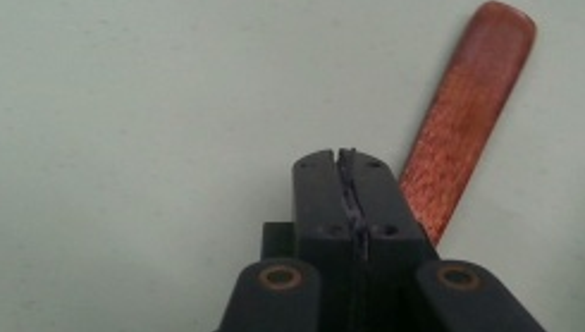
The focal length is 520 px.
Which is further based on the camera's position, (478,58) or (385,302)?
(478,58)

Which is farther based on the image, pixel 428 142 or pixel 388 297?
pixel 428 142

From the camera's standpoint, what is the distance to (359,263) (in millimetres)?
75

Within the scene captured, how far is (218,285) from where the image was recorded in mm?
113

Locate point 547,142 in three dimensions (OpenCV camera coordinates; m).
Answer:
(0.059, -0.006, 0.120)

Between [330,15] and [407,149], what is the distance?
4.0 cm

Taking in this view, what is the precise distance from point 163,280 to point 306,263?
54 mm

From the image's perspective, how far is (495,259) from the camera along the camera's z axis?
0.369 feet

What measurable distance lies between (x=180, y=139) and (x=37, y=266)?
1.69 inches

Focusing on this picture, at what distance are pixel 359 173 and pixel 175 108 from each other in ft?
0.179

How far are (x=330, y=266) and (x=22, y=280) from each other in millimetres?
78

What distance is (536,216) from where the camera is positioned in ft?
0.378

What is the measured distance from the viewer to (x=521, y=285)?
11.1 cm

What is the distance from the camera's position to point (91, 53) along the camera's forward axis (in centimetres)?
13.2

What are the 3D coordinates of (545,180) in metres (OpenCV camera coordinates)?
(0.058, 0.003, 0.117)

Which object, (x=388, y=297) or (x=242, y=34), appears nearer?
(x=388, y=297)

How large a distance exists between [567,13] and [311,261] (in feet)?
0.329

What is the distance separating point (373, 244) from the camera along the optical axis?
0.247 ft

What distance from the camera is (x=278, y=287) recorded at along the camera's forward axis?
0.225 ft

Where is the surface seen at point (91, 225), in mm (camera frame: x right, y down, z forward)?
(-46, 14, 119)

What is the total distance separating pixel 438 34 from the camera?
130mm
